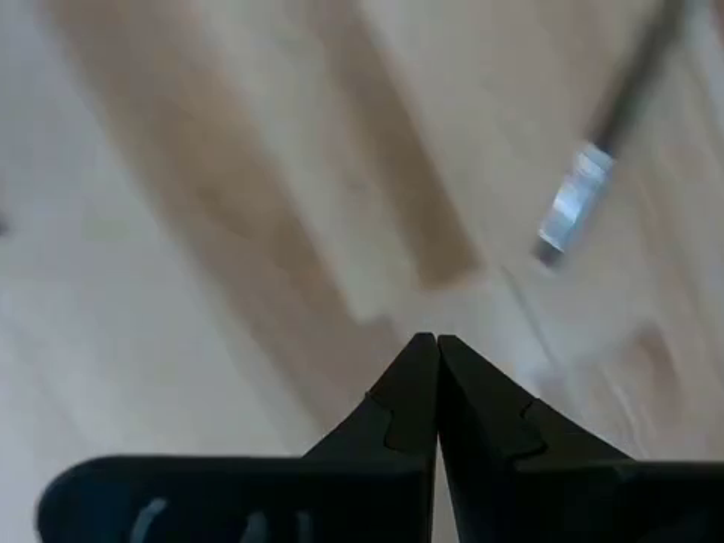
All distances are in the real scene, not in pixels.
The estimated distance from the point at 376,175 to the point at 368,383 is 6.7 cm.
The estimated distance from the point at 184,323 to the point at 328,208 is 6.1 cm.
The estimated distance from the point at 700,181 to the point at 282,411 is 14.9 cm.
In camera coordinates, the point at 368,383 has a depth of 16.1 cm.
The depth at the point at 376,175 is 14.8 cm.
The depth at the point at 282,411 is 16.7 cm.
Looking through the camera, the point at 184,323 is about 16.4 cm away.
